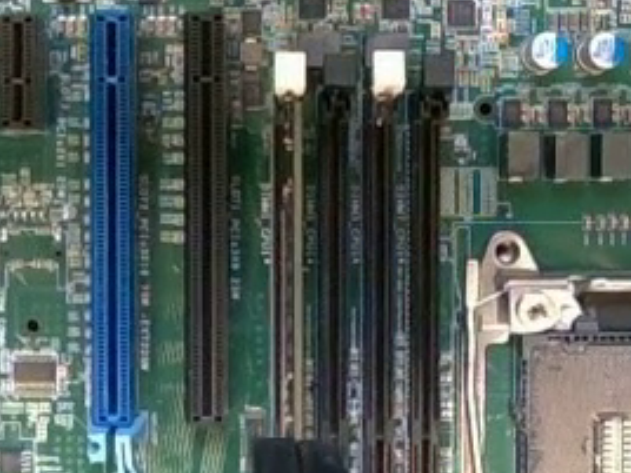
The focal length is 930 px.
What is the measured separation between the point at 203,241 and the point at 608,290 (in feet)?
0.299

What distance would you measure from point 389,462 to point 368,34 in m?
0.096

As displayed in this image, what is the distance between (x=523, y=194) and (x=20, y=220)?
0.374 ft

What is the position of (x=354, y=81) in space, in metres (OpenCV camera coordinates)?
(0.008, -0.033, 0.194)

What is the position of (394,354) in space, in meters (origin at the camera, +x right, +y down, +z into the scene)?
(0.017, 0.026, 0.212)

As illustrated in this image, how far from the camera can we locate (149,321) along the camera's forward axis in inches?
8.24

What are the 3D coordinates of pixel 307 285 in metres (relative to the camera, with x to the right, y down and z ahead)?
(-0.002, 0.011, 0.210)

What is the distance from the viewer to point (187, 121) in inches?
7.91

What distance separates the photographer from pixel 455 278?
21.3cm

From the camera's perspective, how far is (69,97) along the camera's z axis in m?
0.204

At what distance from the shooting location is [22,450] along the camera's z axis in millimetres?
209

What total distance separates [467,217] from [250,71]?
2.31 inches

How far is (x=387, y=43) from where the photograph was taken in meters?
0.206

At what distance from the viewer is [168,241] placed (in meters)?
0.208

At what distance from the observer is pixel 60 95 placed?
20.4 cm

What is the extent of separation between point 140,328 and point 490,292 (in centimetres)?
7.9

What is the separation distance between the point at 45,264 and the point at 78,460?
4.5 centimetres

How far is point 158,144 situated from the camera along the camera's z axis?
20.6 cm
